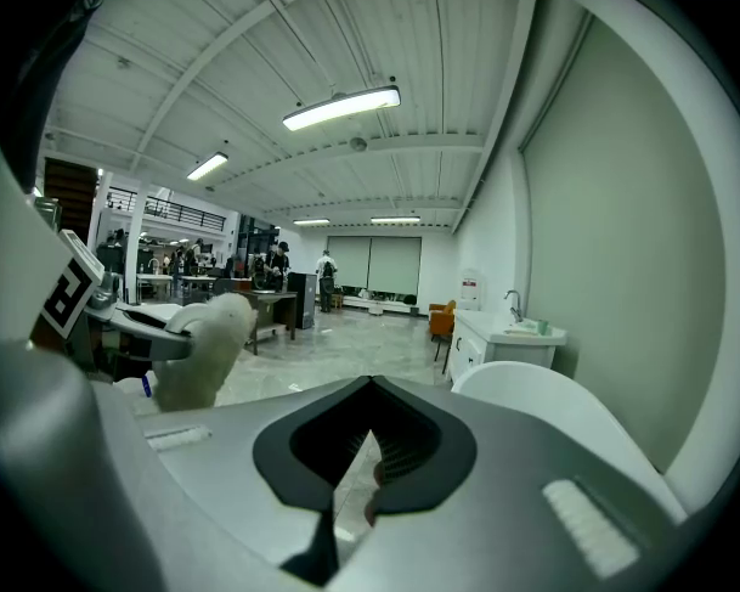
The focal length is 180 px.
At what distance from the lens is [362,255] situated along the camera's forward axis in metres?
4.684

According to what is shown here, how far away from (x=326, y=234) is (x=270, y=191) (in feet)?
5.789

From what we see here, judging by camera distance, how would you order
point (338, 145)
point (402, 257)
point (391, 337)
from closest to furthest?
point (338, 145) < point (391, 337) < point (402, 257)

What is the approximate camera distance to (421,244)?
442.0 centimetres

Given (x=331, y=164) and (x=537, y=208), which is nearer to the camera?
(x=537, y=208)

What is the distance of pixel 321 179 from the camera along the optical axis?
2839 mm

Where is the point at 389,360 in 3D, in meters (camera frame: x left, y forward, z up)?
(-0.241, 2.233, -0.811)

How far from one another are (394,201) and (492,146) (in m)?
2.255

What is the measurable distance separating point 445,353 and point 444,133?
9.486 ft

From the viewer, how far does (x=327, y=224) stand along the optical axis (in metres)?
4.529

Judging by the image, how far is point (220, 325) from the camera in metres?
0.169

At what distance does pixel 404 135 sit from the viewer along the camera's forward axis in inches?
67.15

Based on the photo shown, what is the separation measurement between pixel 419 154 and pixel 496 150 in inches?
39.10

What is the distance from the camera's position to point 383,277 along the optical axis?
4673mm

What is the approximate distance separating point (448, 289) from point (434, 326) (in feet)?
5.731

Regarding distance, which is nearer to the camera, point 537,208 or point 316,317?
point 537,208

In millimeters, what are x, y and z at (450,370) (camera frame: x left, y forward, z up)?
(-790, 1669, -743)

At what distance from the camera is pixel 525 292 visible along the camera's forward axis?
52.17 inches

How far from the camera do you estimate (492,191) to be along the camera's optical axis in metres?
1.811

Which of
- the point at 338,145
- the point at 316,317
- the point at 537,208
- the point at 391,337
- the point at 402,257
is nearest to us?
the point at 537,208

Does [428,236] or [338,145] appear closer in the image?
[338,145]

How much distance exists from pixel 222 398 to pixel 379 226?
4476mm

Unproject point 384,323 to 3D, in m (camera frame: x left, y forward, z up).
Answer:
(-0.324, 4.067, -0.627)
